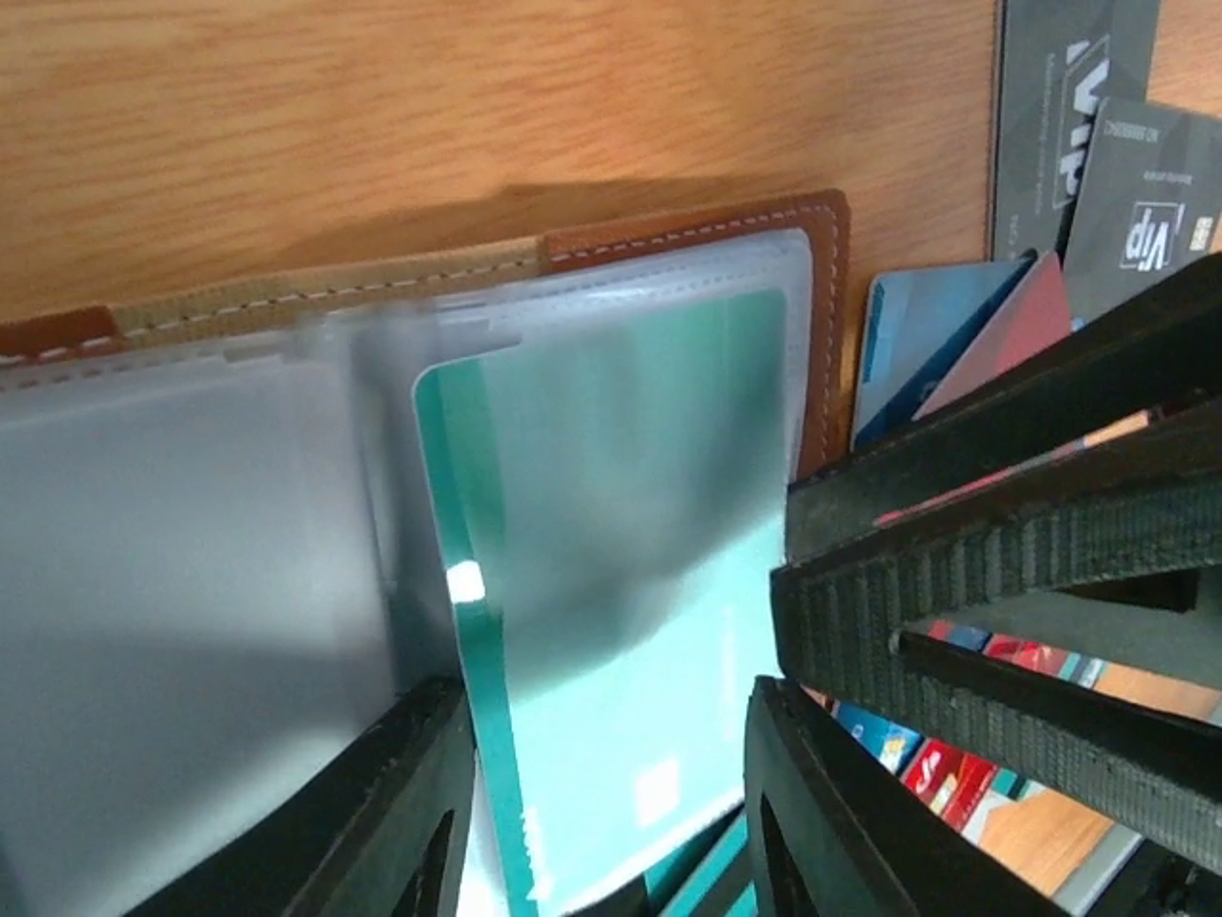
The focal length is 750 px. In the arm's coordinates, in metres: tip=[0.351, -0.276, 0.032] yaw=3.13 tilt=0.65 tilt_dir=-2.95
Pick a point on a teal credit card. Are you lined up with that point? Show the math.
Teal credit card: at (611, 574)
Going straight down, the gripper lands at: (557, 670)
Offset right in the image: about 0.010 m
Offset up in the image: about 0.013 m
Image right, in the arm's axes = (cos(yaw), sin(yaw)) = (cos(3.13), sin(3.13)) = (-1.000, 0.012)
Image up, in the arm's axes = (-sin(yaw), cos(yaw)) = (-0.012, -1.000)
Move = offset right * image right + offset up * image up = 0.010 * (-1.000, 0.012) + 0.013 * (-0.012, -1.000) = (-0.010, -0.013) m
New position = tip + move = (0.351, -0.276) + (-0.010, -0.013) = (0.341, -0.289) m
Length of the move = sqrt((-0.010)^2 + (-0.013)^2) = 0.016 m
Lined up (within 0.02 m)? 0.016 < 0.02, so yes
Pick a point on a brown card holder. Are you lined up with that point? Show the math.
Brown card holder: at (825, 287)
Going straight down, the gripper lands at: (557, 670)
Offset right in the image: about 0.053 m
Offset up in the image: about 0.050 m
Image right, in the arm's axes = (cos(yaw), sin(yaw)) = (cos(3.13), sin(3.13)) = (-1.000, 0.012)
Image up, in the arm's axes = (-sin(yaw), cos(yaw)) = (-0.012, -1.000)
Move = offset right * image right + offset up * image up = 0.053 * (-1.000, 0.012) + 0.050 * (-0.012, -1.000) = (-0.054, -0.049) m
New position = tip + move = (0.351, -0.276) + (-0.054, -0.049) = (0.297, -0.325) m
Length of the move = sqrt((-0.054)^2 + (-0.049)^2) = 0.073 m
Lined up (within 0.02 m)? 0.073 >= 0.02, so no
